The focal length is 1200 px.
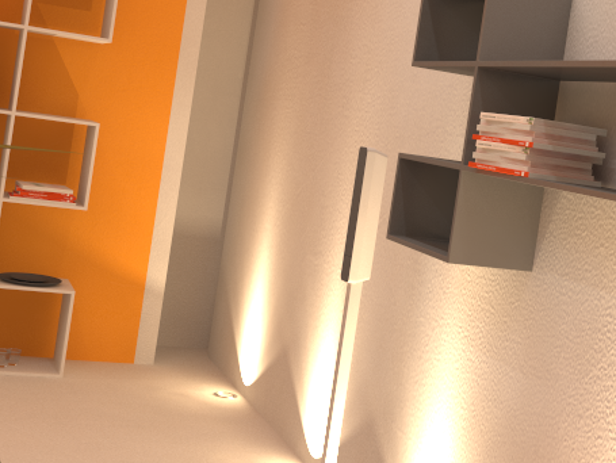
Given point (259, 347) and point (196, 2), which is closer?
point (259, 347)

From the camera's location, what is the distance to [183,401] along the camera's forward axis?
5735 mm

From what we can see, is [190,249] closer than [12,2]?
No

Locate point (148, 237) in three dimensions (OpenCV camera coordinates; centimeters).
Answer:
(-81, 3, 633)

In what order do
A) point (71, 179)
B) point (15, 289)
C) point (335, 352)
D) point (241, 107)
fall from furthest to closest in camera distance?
point (241, 107)
point (71, 179)
point (15, 289)
point (335, 352)

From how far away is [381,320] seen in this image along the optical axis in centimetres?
431

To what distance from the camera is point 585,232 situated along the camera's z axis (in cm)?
300

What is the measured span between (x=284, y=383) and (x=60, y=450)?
1.03 metres

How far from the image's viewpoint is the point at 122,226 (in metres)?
6.28

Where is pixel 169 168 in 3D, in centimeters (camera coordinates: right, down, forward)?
(-71, -33, 631)

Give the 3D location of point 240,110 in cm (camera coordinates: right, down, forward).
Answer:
(-38, -69, 688)

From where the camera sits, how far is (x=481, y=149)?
9.93ft

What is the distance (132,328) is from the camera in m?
6.36

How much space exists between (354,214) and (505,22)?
41.0 inches

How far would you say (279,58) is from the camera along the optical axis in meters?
6.07

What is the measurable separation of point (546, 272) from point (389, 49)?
1616 millimetres

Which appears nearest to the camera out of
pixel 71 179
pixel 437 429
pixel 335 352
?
pixel 437 429

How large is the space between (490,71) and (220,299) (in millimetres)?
3744

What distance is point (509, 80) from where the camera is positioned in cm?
316

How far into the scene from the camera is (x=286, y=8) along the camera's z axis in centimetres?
606

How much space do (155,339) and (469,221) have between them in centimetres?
349

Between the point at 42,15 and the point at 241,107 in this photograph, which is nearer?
the point at 42,15

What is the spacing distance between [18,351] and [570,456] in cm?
365
